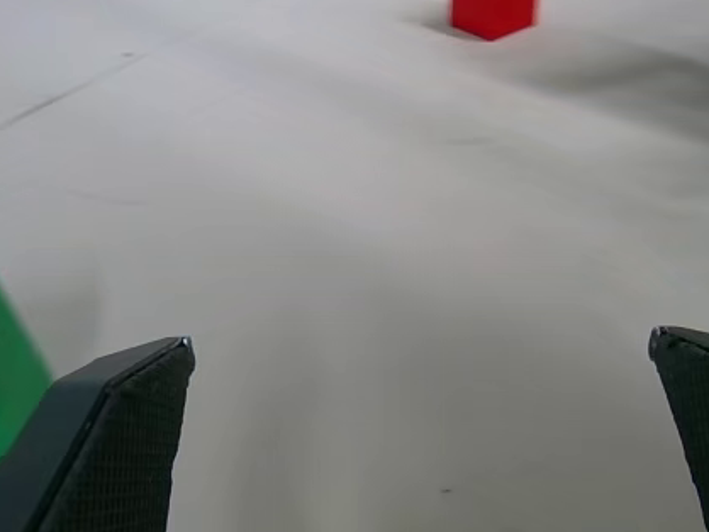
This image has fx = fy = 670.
Which one is closer up, point [543, 121] or point [429, 60]? Answer in a sentence. Answer: Out of point [543, 121] and point [429, 60], closest to the camera is point [543, 121].
Point [619, 131] farther than point [75, 410] by, in metres? Answer in a sentence. Answer: Behind point [75, 410], at a greater camera distance, sits point [619, 131], by 0.171 metres.
How far apart, point to point, are point [436, 143] and point [429, 60], in metres? Tell me briefly. Answer: Straight-line distance, point [436, 143] to point [429, 60]: 0.073 metres.
How far into the scene is point [664, 336], counting from the camera, in metres? Answer in a sentence. Answer: Looking through the camera, point [664, 336] is about 0.099 metres away.
